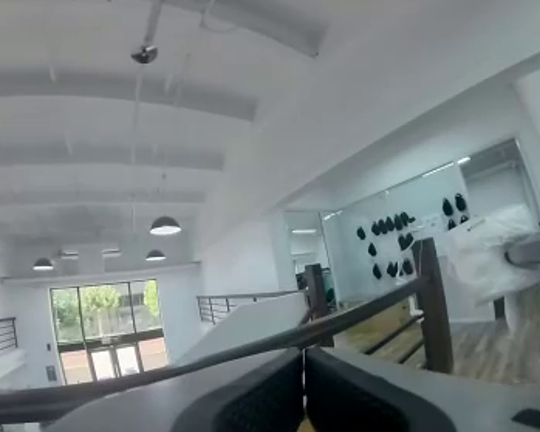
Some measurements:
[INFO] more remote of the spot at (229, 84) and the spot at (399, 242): spot at (399, 242)
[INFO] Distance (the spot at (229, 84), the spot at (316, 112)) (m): 1.34
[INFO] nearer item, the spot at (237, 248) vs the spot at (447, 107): spot at (447, 107)
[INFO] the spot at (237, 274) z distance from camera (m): 4.61
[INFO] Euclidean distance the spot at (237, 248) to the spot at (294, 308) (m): 2.37
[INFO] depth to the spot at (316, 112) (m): 2.42
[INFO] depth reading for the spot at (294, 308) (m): 2.40
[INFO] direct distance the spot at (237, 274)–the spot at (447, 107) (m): 4.28
